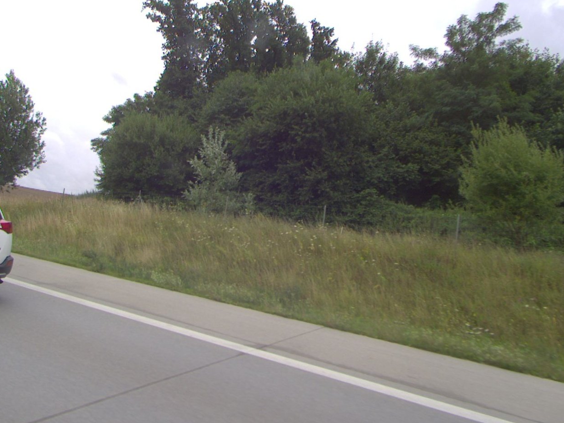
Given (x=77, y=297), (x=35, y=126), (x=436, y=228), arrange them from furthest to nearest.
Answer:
(x=35, y=126), (x=436, y=228), (x=77, y=297)

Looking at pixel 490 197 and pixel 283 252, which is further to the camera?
pixel 490 197

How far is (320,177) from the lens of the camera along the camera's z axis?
28.0 meters

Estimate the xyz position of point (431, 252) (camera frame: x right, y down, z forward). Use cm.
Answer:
(449, 121, 1419)

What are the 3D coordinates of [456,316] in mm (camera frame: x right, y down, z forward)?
(4078, 2392, 11068)

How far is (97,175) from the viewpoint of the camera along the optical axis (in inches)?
1406

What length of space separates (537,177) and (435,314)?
29.3 feet

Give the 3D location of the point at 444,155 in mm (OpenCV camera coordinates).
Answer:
(9843, -3267, 28866)

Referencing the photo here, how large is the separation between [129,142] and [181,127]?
431cm

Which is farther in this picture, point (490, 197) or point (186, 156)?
point (186, 156)

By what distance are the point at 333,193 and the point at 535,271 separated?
593 inches

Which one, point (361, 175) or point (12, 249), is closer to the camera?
point (12, 249)

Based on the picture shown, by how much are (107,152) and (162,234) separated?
69.7ft

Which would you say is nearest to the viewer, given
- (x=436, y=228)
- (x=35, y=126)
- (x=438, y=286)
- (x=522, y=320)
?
(x=522, y=320)

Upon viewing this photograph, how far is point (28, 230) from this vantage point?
60.8 feet

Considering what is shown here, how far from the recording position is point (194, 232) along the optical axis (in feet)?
56.7

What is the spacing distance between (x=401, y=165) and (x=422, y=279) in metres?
16.8

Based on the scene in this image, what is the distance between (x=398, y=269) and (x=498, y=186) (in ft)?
23.4

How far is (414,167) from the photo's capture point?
28795 mm

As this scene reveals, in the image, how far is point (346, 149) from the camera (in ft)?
97.7

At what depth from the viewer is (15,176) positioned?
3275 cm

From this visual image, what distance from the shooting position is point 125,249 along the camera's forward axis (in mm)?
16513

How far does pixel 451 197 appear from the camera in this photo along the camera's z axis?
96.8ft
